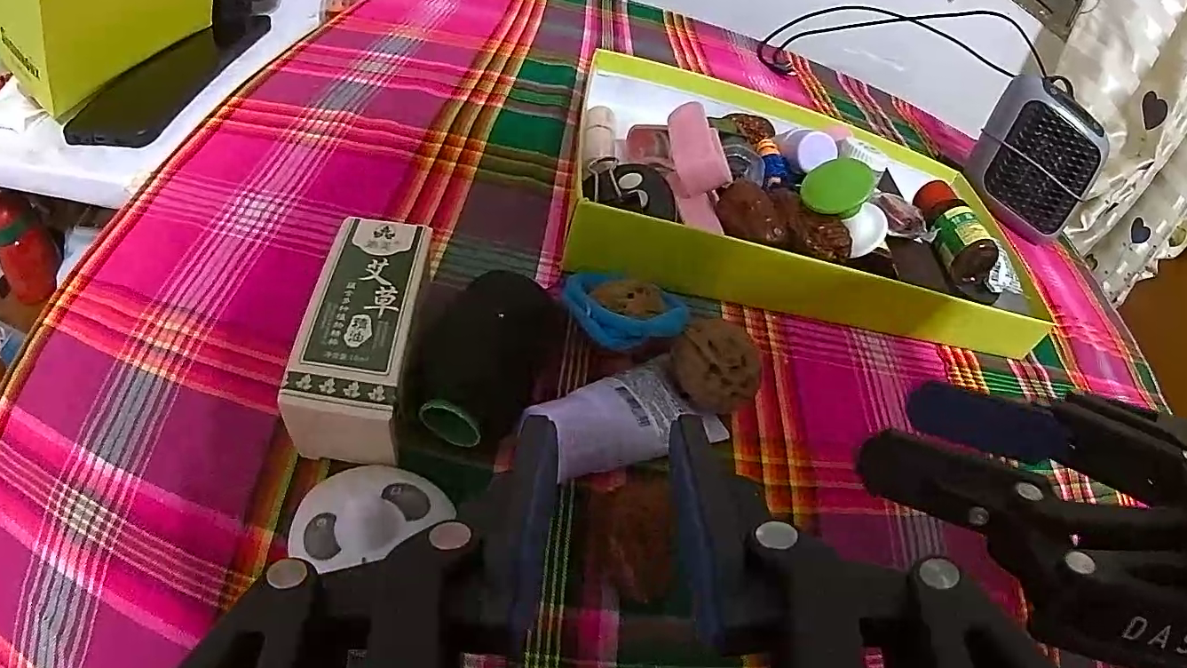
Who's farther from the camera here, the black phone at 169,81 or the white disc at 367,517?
the black phone
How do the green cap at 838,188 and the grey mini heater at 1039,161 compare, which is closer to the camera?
the green cap
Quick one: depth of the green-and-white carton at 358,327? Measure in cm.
13.3 centimeters
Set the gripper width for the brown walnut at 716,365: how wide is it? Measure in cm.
3.2 centimeters
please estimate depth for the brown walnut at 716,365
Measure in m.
0.166 meters
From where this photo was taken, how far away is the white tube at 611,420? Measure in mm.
145 millimeters
